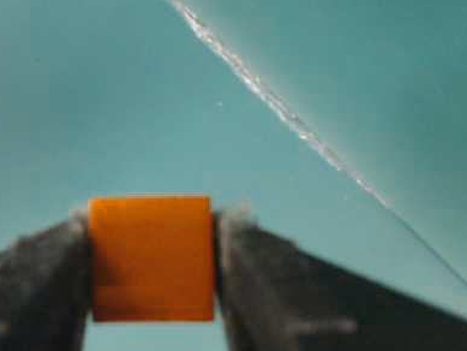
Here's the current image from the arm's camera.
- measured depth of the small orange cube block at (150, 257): 138 millimeters.
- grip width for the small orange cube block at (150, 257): 22 millimeters.
